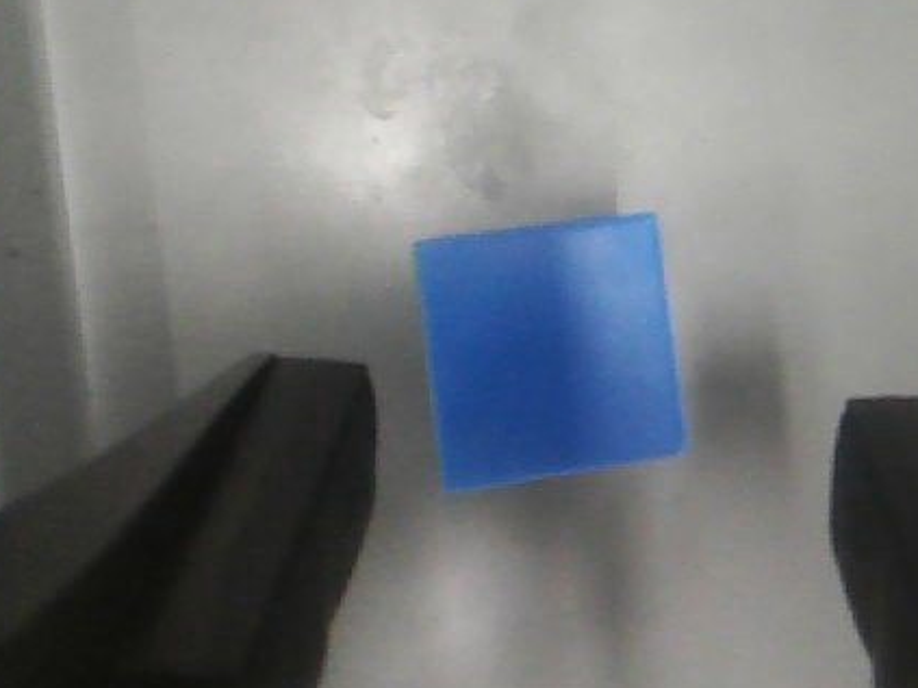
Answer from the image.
Operator: Can you estimate how wide the blue block actually is?
Robot: 0.03 m.
